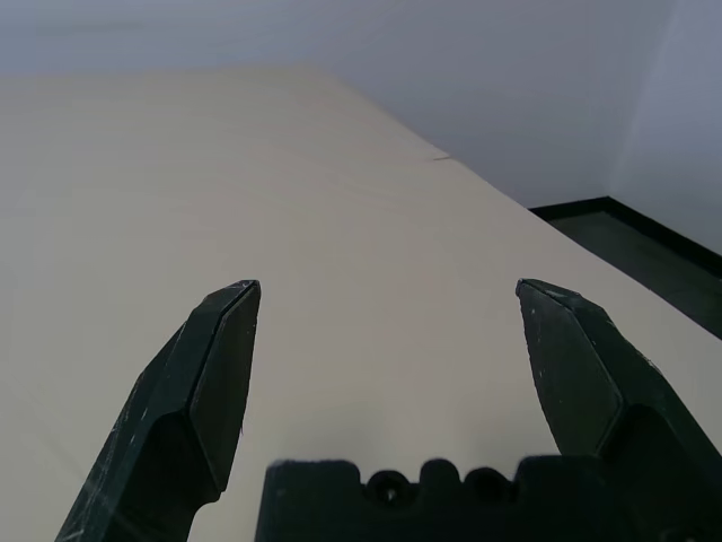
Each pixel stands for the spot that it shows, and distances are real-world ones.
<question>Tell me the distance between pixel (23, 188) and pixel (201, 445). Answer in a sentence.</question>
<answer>Taking depth into account, pixel (23, 188) and pixel (201, 445) are 0.418 meters apart.</answer>
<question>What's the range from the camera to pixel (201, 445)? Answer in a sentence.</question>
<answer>The image puts pixel (201, 445) at a depth of 0.080 meters.</answer>
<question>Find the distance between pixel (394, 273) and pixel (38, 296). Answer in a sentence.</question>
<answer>Taking depth into account, pixel (394, 273) and pixel (38, 296) are 0.211 meters apart.</answer>
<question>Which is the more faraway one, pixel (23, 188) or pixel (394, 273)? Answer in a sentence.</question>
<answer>Of pixel (23, 188) and pixel (394, 273), the one with the larger depth is pixel (23, 188).</answer>
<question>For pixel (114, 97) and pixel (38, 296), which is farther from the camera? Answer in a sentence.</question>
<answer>Of pixel (114, 97) and pixel (38, 296), the one with the larger depth is pixel (114, 97).</answer>
